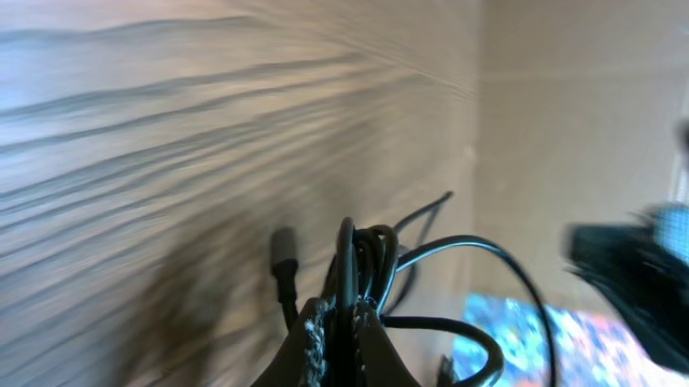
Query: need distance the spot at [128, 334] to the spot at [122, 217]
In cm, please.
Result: Approximately 3.6 centimetres
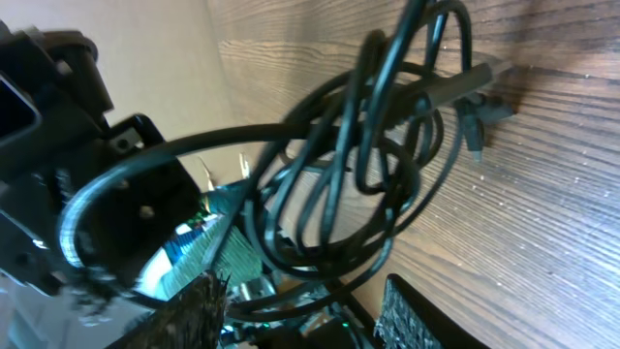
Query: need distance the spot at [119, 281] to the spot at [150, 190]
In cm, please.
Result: Approximately 7.2 centimetres
